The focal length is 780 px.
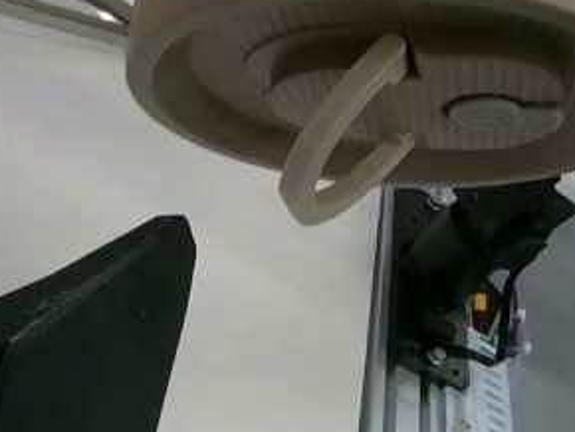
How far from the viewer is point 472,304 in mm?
635

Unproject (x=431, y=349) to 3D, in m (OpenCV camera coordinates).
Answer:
(0.106, 0.097, 0.569)

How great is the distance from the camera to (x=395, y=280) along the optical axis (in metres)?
0.599

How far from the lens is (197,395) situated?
44.2 centimetres

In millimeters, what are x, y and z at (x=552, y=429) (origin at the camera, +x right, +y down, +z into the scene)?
(210, 169, 609)

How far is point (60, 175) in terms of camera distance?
0.480m

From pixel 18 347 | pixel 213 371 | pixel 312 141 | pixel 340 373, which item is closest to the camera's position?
pixel 18 347

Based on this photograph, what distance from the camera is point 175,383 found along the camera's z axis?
0.439 m

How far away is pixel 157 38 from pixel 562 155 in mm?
102

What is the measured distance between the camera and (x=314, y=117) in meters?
0.141

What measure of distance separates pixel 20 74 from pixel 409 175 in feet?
1.234

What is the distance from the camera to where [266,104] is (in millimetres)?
182

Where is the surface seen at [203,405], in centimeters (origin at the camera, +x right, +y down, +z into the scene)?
(-4.4, 10.1, 44.1)

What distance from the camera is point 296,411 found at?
0.475 meters

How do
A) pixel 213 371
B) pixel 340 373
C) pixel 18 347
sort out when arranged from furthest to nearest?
1. pixel 340 373
2. pixel 213 371
3. pixel 18 347

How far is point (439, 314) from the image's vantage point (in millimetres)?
589

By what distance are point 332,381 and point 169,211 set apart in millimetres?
150

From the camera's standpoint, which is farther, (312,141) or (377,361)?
(377,361)

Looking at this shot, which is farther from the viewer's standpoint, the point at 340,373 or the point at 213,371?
the point at 340,373

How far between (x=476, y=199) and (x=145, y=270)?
0.445 m

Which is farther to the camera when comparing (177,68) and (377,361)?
(377,361)

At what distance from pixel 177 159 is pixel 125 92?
2.46 inches

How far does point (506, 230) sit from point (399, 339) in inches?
4.29
